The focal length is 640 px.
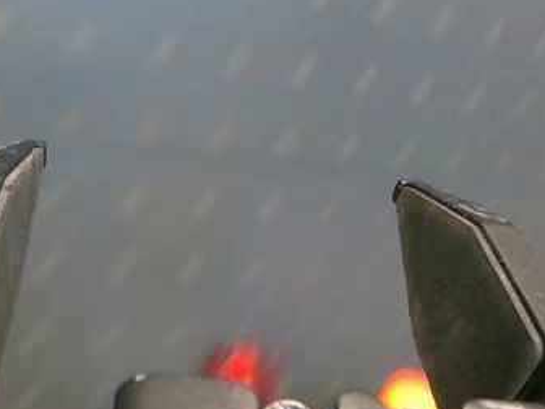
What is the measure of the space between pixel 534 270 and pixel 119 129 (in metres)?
0.127

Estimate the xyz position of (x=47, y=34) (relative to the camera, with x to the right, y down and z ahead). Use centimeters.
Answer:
(-6.4, -4.8, 17.2)

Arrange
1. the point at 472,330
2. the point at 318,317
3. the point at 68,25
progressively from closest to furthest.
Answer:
the point at 472,330 < the point at 68,25 < the point at 318,317

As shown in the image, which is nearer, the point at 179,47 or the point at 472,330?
the point at 472,330

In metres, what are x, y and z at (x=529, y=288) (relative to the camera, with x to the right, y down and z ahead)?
(0.035, 0.011, 0.094)

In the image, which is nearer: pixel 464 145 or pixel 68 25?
pixel 68 25

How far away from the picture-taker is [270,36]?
0.657 feet

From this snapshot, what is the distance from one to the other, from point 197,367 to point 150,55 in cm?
10.9

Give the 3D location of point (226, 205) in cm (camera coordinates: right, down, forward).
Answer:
(-1.6, 0.0, 21.1)

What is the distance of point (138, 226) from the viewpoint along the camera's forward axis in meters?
0.200

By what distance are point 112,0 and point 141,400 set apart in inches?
5.54

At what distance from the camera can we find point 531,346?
0.088 m

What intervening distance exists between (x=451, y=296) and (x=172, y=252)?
0.384ft

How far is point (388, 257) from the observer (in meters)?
0.247

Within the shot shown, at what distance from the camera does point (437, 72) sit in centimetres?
23.4

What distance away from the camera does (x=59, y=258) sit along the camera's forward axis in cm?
19.3

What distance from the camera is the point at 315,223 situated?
22.8 cm

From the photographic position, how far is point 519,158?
262 millimetres

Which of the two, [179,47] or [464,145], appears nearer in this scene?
[179,47]

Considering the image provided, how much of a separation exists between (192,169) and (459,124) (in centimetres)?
10.5

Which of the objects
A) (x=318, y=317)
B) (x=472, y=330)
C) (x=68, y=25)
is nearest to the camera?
(x=472, y=330)

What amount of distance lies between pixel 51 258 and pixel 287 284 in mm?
83

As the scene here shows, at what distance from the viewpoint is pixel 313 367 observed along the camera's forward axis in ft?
0.817
